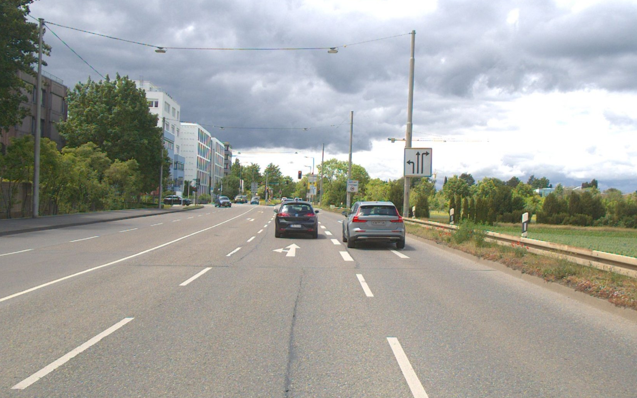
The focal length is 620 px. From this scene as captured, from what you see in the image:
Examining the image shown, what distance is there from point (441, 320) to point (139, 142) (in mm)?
54973

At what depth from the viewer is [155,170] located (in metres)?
64.6

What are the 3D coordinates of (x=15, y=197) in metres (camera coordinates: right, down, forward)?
(-16.33, -0.06, 33.37)

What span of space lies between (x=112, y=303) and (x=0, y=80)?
1011 inches

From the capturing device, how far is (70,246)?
19224 millimetres

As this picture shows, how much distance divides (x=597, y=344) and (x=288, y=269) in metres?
7.84

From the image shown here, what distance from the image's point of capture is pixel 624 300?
28.8ft

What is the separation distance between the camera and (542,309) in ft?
29.7

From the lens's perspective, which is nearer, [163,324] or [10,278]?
[163,324]

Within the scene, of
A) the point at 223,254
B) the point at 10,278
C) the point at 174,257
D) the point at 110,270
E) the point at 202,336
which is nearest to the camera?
the point at 202,336

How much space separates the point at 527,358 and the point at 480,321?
1.86 m

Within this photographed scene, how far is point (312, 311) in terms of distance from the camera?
28.7 feet

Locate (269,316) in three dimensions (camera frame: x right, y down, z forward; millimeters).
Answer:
(-643, 1461, 8142)

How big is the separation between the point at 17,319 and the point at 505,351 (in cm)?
585

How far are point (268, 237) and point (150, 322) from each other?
1708 cm

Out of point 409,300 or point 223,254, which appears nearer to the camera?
point 409,300

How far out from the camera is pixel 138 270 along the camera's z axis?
43.2 ft

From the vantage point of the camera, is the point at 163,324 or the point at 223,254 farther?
the point at 223,254

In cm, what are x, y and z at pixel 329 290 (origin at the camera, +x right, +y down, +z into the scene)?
(18, 149, 1060)

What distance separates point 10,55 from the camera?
31.7m

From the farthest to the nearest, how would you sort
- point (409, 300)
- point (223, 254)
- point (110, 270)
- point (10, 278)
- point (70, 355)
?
1. point (223, 254)
2. point (110, 270)
3. point (10, 278)
4. point (409, 300)
5. point (70, 355)

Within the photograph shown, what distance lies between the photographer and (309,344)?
6.74 m

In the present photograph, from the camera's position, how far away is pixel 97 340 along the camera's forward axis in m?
6.66
